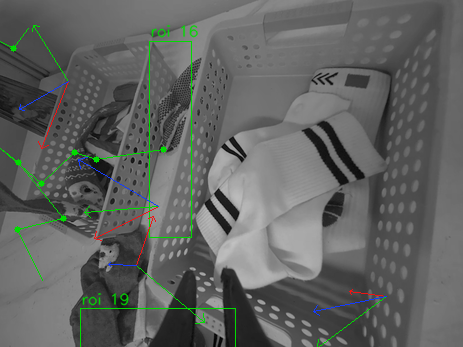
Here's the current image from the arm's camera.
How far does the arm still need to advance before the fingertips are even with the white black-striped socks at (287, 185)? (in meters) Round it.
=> 0.11 m
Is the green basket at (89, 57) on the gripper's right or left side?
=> left
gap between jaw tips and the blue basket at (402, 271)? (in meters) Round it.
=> 0.15 m
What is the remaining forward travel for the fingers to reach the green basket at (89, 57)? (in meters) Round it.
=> 0.36 m
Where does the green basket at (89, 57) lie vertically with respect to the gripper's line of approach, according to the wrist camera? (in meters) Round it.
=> 0.10 m up
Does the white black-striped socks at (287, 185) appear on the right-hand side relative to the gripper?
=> yes
